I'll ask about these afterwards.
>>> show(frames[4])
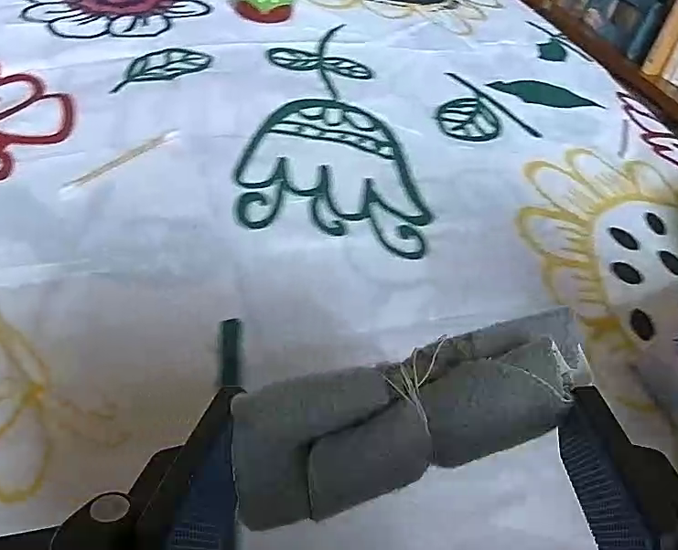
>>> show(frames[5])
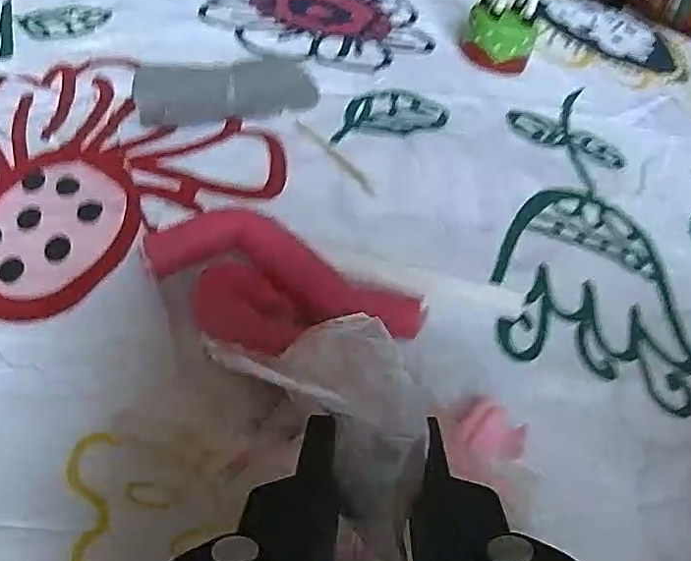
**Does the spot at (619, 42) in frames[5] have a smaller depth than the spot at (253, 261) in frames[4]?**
No

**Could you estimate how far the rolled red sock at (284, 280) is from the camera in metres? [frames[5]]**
Approx. 0.185m

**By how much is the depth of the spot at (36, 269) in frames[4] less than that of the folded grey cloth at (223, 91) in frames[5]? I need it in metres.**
0.051m

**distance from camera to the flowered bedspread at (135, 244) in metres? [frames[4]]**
Approx. 0.221m

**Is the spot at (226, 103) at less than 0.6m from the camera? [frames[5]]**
Yes

